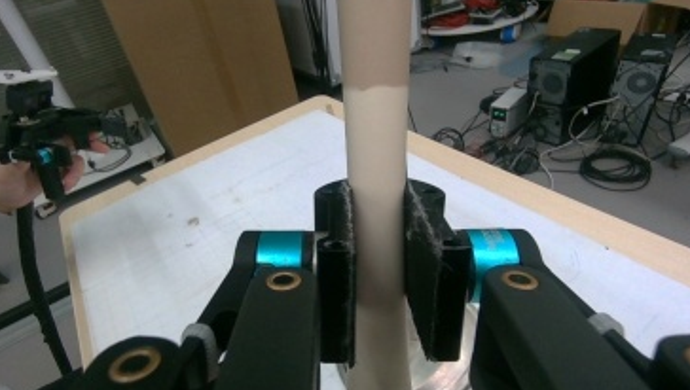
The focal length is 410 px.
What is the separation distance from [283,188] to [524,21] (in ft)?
9.36

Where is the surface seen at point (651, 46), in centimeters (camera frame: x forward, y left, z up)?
(153.2, -111.6, 54.3)

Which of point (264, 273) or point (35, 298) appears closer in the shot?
point (264, 273)

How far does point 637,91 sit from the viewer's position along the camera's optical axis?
1.50 metres

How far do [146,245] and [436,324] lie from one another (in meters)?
0.60

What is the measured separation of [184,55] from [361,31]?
6.838 feet

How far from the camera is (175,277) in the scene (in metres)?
0.52

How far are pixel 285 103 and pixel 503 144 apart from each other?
116.3cm

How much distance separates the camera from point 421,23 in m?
2.79

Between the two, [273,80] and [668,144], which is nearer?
[668,144]

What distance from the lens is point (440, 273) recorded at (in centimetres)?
7.5

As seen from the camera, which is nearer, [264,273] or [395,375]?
[264,273]

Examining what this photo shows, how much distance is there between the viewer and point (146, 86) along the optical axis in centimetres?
192.9

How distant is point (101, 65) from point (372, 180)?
2763 millimetres

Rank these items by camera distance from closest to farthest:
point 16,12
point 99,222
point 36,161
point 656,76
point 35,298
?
point 36,161 < point 35,298 < point 99,222 < point 656,76 < point 16,12

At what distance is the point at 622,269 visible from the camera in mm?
419

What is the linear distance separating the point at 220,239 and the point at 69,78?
231.6 cm

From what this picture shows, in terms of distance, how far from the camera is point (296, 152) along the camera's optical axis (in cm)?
73.6

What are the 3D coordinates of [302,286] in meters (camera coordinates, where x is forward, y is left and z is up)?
(0.064, 0.007, -0.014)

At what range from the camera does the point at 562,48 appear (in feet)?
5.34

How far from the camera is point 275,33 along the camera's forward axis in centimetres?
209.3

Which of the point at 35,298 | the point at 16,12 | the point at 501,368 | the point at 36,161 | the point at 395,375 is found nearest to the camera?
the point at 501,368

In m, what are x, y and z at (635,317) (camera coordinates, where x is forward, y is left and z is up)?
(0.375, -0.262, -0.111)
